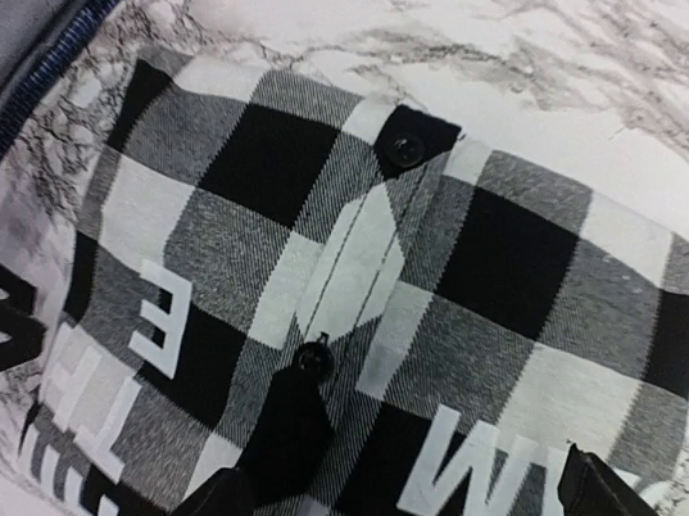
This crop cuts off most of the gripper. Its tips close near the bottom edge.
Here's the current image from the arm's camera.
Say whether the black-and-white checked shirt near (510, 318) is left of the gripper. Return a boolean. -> False
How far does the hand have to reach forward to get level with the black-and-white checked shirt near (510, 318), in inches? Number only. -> 2
